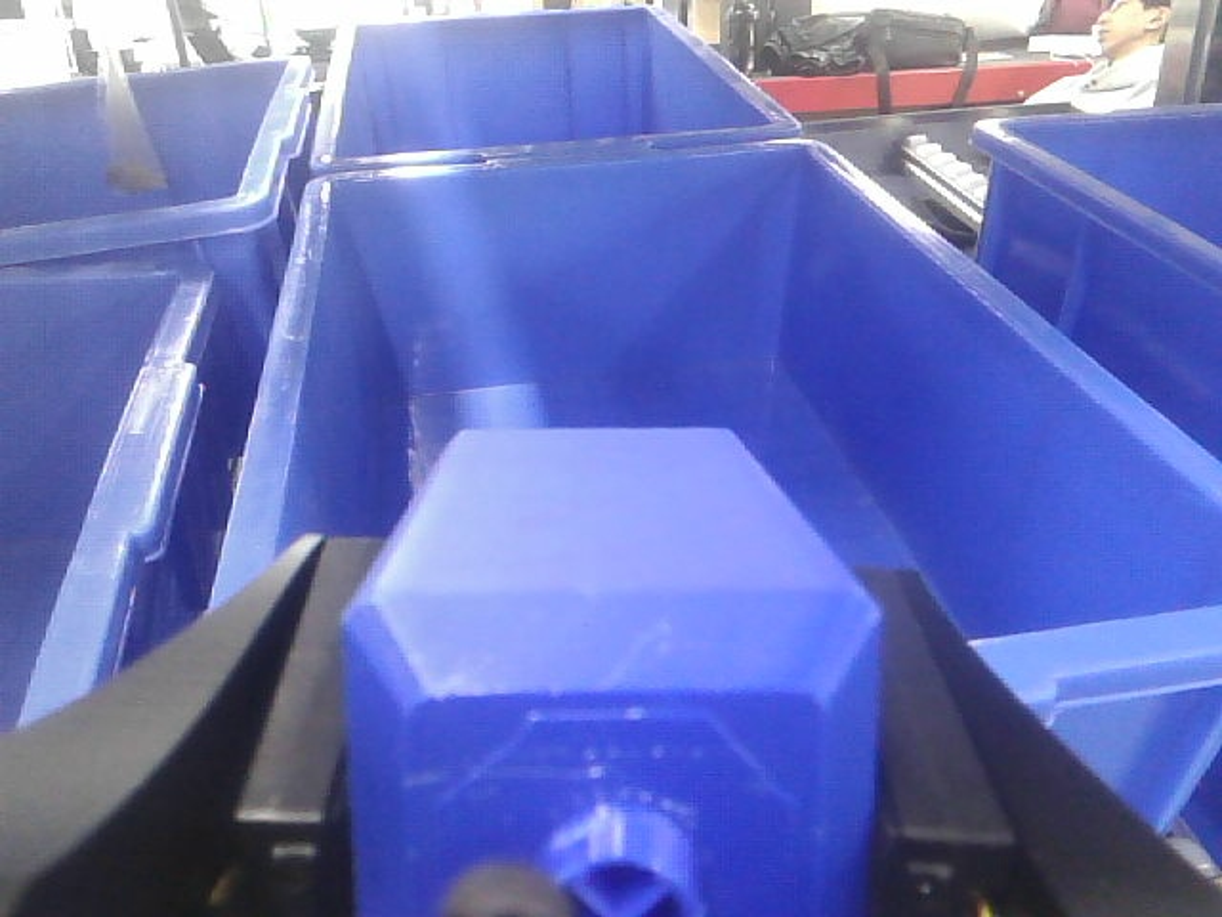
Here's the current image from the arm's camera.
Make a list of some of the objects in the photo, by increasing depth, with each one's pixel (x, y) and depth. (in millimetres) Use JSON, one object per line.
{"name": "blue storage bin", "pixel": [117, 451], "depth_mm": 366}
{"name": "blue storage bin", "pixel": [898, 394], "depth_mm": 547}
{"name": "blue storage bin", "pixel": [226, 138], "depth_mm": 794}

